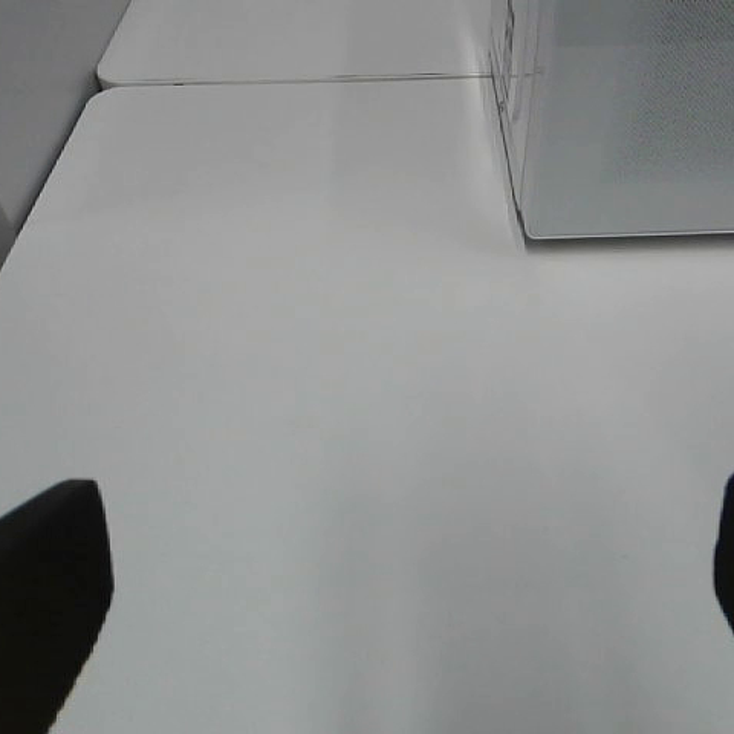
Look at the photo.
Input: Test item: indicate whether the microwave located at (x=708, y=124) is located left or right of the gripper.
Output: Right.
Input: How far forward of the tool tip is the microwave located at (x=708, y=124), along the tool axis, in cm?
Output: About 33.3 cm.
